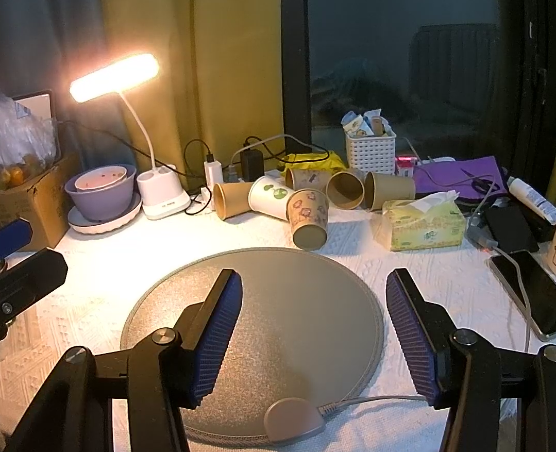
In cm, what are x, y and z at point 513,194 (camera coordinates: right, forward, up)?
(42.1, 45.5, 4.7)

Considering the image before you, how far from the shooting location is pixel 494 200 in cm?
48.1

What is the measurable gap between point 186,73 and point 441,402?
662mm

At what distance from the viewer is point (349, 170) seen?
0.578m

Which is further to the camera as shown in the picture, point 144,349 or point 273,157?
point 273,157

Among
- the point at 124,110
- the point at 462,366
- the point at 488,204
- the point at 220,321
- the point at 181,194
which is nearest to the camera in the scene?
the point at 462,366

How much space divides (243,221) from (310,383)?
358mm

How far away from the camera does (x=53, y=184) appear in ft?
1.717

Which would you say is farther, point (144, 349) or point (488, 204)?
point (488, 204)

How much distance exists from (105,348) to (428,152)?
971 mm

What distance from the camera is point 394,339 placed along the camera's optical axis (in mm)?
317

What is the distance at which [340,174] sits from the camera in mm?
583

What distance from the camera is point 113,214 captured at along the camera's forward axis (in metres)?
0.584

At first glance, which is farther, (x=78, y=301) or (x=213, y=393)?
(x=78, y=301)

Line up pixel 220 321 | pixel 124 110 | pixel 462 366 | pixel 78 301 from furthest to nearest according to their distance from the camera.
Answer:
pixel 124 110 > pixel 78 301 > pixel 220 321 > pixel 462 366

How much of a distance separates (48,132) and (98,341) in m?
0.481

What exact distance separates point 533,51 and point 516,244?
2.635 ft

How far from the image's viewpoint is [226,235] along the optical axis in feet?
1.805

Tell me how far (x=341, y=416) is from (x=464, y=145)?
993 mm

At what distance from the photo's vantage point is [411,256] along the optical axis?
0.437 metres

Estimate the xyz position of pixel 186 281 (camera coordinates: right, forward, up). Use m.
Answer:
(-0.132, 0.441, -0.081)

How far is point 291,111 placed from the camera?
69.1cm

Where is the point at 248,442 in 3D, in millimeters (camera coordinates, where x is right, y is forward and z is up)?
(-31, 231, -190)
